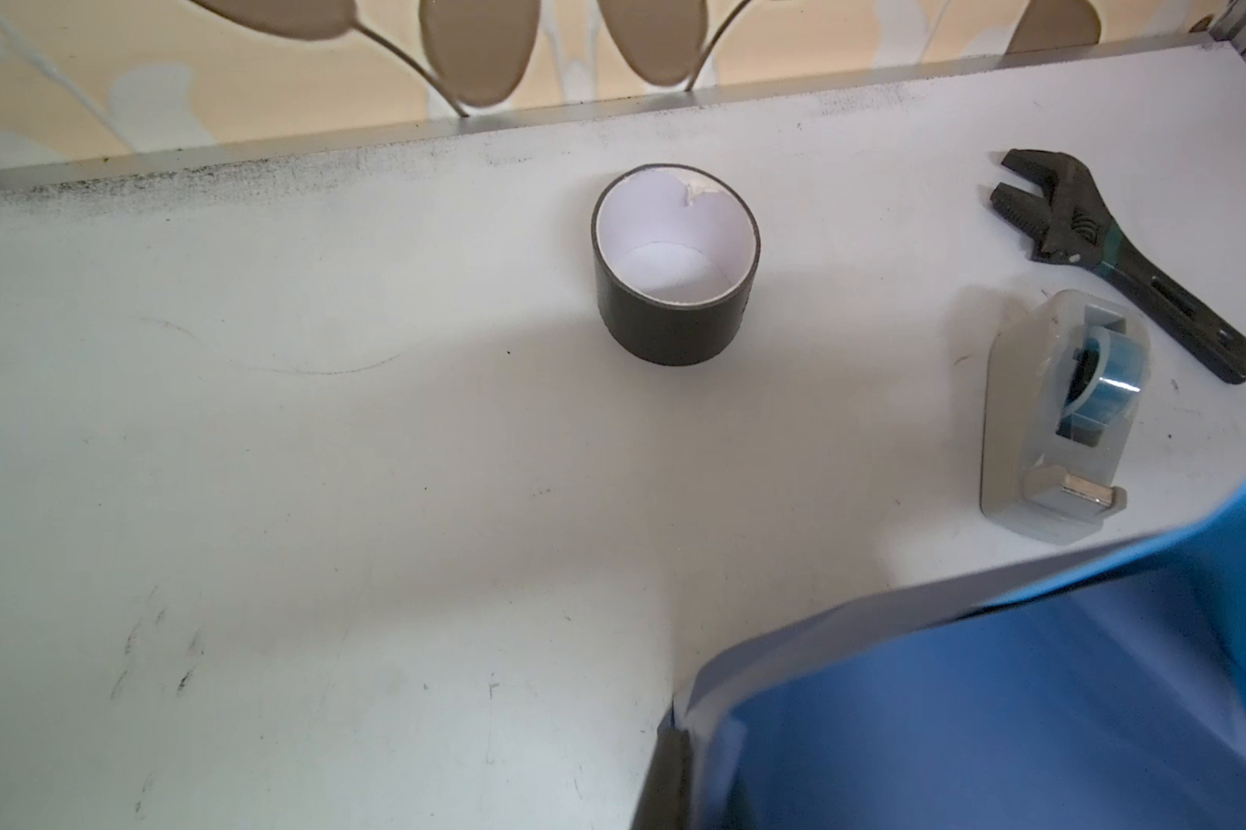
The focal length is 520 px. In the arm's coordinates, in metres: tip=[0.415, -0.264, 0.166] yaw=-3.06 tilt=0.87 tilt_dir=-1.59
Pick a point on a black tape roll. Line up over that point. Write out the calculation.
Black tape roll: pixel (675, 234)
Where the gripper would land: (650, 728)
Gap right in the image ≈ 0.005 m
Gap up in the image ≈ 0.241 m
Image right, in the arm's axes = (cos(yaw), sin(yaw)) = (cos(-3.06), sin(-3.06)) = (-0.997, -0.082)
Image up, in the arm's axes = (-sin(yaw), cos(yaw)) = (0.082, -0.997)
Move = gap right × image right + gap up × image up = 0.005 × (-0.997, -0.082) + 0.241 × (0.082, -0.997) = (0.015, -0.241) m
New position = tip + move = (0.415, -0.264) + (0.015, -0.241) = (0.430, -0.505) m
Length of the move = √(0.015² + (-0.241)²) = 0.241 m
Lined up before the move (within 0.02 m)? 0.241 ≥ 0.02, so no
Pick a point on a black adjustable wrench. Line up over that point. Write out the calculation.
Black adjustable wrench: pixel (1067, 221)
Where the gripper would land: (650, 728)
Gap right in the image ≈ 0.259 m
Gap up in the image ≈ 0.276 m
Image right, in the arm's axes = (cos(yaw), sin(yaw)) = (cos(-3.06), sin(-3.06)) = (-0.997, -0.082)
Image up, in the arm's axes = (-sin(yaw), cos(yaw)) = (0.082, -0.997)
Move = gap right × image right + gap up × image up = 0.259 × (-0.997, -0.082) + 0.276 × (0.082, -0.997) = (-0.236, -0.296) m
New position = tip + move = (0.415, -0.264) + (-0.236, -0.296) = (0.179, -0.560) m
Length of the move = √((-0.236)² + (-0.296)²) = 0.379 m
Lined up before the move (within 0.02 m)? 0.379 ≥ 0.02, so no
